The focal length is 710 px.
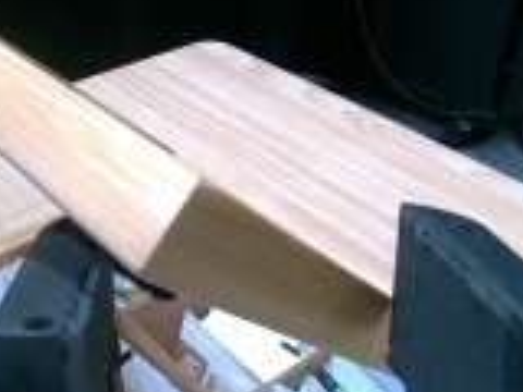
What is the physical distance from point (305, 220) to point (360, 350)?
13.91 inches

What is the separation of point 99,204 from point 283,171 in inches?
17.53

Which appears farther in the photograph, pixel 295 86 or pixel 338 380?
pixel 295 86

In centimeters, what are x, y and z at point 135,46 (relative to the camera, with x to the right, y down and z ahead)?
(-25.5, -29.8, 141.4)

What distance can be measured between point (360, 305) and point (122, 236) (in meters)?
0.047

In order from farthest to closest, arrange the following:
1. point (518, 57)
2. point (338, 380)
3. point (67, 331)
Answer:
point (518, 57)
point (338, 380)
point (67, 331)

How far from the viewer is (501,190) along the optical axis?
1.694ft

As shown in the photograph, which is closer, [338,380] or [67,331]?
[67,331]

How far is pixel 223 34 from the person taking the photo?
1.592 meters

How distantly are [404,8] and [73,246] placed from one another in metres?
1.740

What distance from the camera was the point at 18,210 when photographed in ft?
1.553

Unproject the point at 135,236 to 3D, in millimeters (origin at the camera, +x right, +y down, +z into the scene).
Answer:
(-14, 4, 76)

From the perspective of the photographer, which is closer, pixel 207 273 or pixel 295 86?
pixel 207 273

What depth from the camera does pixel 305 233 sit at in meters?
0.463

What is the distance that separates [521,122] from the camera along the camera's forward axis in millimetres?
1976

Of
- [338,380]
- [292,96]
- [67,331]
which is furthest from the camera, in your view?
[292,96]

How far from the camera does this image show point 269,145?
0.556 m

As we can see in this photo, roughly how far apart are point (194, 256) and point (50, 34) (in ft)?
4.131

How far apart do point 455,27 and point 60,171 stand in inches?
67.73

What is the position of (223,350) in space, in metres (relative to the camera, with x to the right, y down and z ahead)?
(-0.016, 0.062, 0.281)

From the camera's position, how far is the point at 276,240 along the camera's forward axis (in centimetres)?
8.7

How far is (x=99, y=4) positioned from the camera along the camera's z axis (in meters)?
1.299

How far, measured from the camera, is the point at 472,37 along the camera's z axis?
1688 mm
